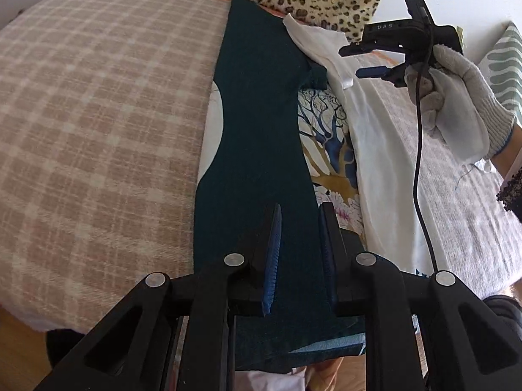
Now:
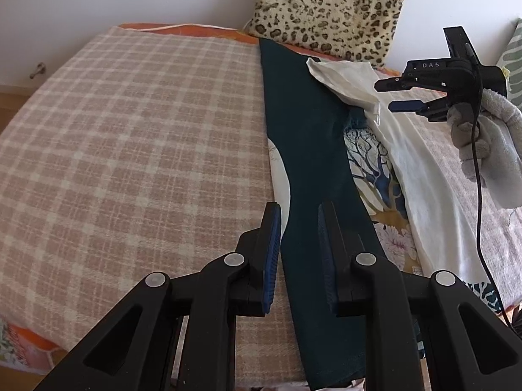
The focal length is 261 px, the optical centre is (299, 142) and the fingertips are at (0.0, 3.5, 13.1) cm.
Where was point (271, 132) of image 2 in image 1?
[218, 76]
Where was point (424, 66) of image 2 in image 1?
[378, 28]
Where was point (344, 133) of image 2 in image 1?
[299, 90]
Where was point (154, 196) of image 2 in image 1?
[80, 123]
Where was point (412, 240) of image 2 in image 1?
[360, 212]
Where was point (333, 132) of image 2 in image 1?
[287, 86]
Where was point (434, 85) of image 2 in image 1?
[392, 46]
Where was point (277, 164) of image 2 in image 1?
[214, 105]
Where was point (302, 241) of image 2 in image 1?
[234, 195]
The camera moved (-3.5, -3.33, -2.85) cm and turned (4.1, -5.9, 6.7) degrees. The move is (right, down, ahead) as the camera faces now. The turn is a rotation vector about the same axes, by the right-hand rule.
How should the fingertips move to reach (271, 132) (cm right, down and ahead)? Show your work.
Same point in image 1: (218, 76)
Lens distortion: too large to triangulate
Depth ≈ 32.1 cm
Right of the camera = (x - centre x) × depth / focal length = (271 - 299) × 32.1 / 261 = -3.4 cm
Down from the camera = (y - centre y) × depth / focal length = (132 - 142) × 32.1 / 261 = -1.2 cm
From the fingertips = (right, down, depth) - fingertips = (-3.4, -1.2, 32.1) - (0.0, 3.5, 13.1) = (-3.4, -4.7, 19.0) cm
Would the fingertips close on that exact spot? no
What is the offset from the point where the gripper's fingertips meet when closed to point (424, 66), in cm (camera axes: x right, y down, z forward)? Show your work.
Same point in image 1: (378, 28)
Lens distortion: too large to triangulate
Depth ≈ 28.5 cm
Right of the camera ≈ 15.3 cm
Down from the camera ≈ -9.3 cm
From the fingertips = (right, down, depth) - fingertips = (15.3, -9.3, 28.5) - (0.0, 3.5, 13.1) = (15.3, -12.8, 15.4) cm
Would the fingertips close on that exact spot? no
